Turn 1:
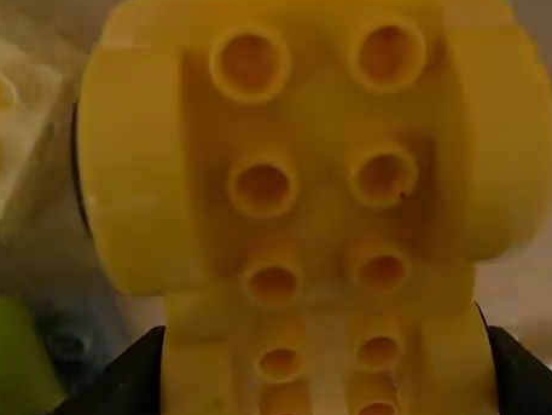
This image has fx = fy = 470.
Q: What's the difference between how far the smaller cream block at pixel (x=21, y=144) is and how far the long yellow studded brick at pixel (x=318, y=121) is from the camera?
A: 1.1 inches
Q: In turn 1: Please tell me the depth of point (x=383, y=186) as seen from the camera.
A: 2.6 inches
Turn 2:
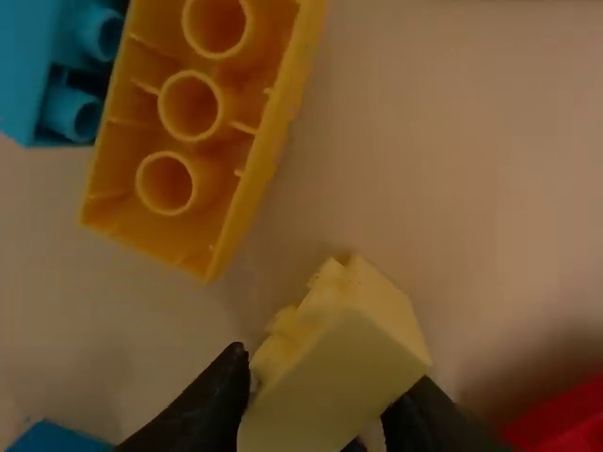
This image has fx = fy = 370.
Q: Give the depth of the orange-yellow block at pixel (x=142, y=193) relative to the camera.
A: 3.0 inches
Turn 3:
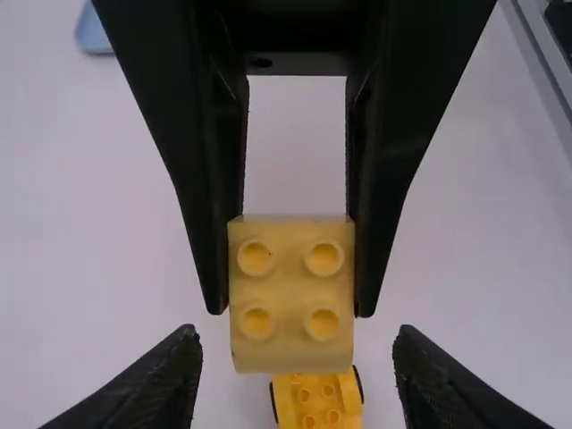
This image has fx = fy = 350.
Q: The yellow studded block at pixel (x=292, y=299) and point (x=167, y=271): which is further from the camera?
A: point (x=167, y=271)
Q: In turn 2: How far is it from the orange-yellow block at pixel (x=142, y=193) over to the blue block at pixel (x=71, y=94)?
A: 0.9 inches
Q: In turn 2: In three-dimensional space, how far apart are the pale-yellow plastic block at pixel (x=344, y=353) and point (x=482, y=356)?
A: 2.1 inches
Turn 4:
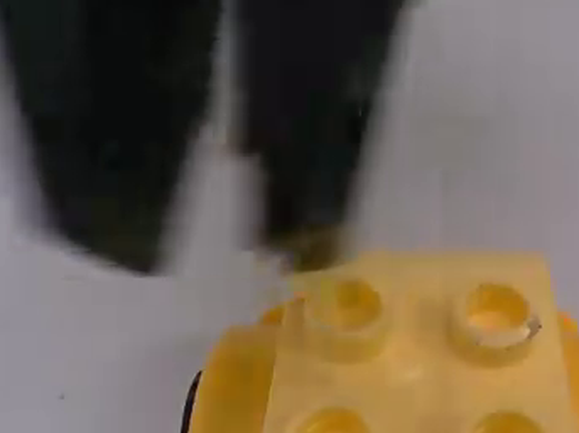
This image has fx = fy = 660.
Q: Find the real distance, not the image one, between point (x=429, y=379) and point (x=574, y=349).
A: 0.9 inches
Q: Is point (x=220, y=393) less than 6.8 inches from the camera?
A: yes
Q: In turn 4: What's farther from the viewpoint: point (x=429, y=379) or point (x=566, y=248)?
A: point (x=566, y=248)
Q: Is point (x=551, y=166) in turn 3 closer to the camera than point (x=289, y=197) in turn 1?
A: no
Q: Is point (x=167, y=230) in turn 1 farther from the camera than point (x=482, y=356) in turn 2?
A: no
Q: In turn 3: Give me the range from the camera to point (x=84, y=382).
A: 10.2 inches
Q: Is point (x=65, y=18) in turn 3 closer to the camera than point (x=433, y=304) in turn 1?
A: no
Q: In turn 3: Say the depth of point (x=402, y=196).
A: 2.9 inches
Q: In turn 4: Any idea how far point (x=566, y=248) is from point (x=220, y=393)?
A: 3.3 inches
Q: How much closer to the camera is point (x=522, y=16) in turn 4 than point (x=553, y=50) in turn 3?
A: 6.9 inches
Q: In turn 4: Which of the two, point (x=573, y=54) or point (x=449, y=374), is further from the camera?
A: point (x=573, y=54)
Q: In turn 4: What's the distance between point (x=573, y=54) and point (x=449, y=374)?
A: 5.2 inches
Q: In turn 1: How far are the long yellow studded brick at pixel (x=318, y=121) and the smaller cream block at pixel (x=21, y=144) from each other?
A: 2.3 inches
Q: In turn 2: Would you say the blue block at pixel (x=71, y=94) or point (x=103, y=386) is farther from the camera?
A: point (x=103, y=386)
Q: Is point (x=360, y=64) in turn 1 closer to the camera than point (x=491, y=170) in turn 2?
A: yes
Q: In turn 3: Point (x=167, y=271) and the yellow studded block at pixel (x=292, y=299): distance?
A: 9.4 inches
